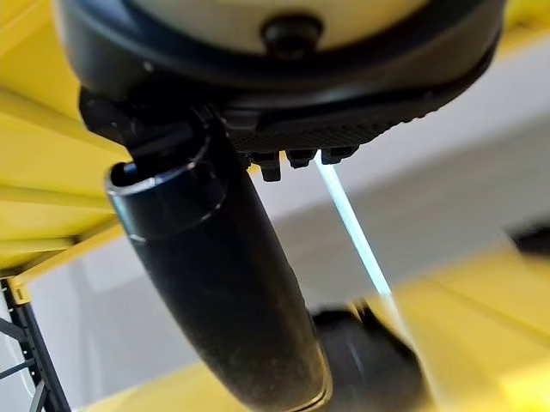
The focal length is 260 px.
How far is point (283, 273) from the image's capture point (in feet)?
0.254

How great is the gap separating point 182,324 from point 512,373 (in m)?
0.260

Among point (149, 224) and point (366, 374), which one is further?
point (366, 374)

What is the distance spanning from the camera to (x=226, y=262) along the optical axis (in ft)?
0.214

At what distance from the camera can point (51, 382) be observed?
66.9 cm

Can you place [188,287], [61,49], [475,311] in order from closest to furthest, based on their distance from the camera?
[188,287], [61,49], [475,311]

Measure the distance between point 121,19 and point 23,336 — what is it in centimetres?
92.7

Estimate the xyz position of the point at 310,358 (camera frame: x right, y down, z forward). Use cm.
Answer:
(1.3, 5.0, 9.0)

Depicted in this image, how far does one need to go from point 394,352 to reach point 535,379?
98mm

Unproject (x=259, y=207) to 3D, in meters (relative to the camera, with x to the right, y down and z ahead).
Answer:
(-0.004, -0.002, 0.072)

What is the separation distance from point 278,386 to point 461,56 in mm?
97

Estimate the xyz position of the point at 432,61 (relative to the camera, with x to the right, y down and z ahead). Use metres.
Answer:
(0.029, -0.028, 0.048)

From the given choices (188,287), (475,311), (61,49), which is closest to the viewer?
(188,287)

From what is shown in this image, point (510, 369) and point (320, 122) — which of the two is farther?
point (510, 369)

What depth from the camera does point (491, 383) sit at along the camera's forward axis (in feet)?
0.644

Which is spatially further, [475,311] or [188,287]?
[475,311]

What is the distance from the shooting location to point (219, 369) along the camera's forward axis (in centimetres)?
7.6

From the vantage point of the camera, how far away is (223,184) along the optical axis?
0.061 m

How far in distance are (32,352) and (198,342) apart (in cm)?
89.5

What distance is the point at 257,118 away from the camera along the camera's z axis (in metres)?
0.063

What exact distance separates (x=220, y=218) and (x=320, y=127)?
0.036 metres

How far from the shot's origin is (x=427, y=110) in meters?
0.060

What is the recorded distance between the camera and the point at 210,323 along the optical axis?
0.069 meters
